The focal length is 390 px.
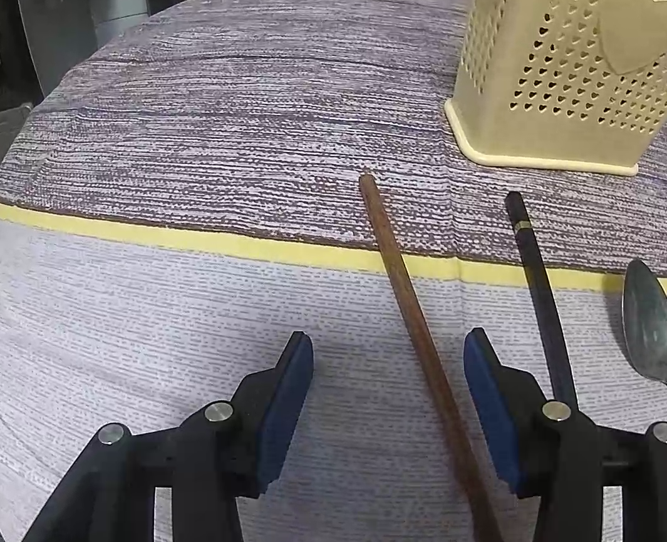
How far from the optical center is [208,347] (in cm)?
13.5

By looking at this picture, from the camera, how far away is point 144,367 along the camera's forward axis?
0.130 meters

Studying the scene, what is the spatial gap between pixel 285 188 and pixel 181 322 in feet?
0.256

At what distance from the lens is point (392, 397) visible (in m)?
0.125

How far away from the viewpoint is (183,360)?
0.132 m

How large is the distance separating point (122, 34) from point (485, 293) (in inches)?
16.13

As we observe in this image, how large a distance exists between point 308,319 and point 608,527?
0.467 ft

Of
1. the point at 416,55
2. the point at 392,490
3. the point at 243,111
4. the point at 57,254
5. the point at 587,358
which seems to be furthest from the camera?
the point at 416,55

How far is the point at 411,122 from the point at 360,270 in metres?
0.107

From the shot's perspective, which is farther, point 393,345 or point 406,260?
point 406,260

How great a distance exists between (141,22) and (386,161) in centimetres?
33.9

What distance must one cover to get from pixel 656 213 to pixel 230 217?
245 mm

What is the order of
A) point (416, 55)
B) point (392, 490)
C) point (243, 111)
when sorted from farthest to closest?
1. point (416, 55)
2. point (243, 111)
3. point (392, 490)

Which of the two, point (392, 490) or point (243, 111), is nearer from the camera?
point (392, 490)

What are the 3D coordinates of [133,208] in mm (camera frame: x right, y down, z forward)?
(-101, -29, 172)

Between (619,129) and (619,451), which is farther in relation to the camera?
(619,129)

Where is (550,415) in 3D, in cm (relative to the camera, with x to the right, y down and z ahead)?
(4.5, 3.2, 6.9)

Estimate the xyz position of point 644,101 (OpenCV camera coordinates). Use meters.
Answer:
(0.169, -0.093, 0.145)

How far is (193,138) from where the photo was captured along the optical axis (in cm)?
19.9

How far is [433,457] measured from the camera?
0.114 metres

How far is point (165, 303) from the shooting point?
14.5cm

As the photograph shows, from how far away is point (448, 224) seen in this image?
16.6cm

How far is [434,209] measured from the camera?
17.2 cm
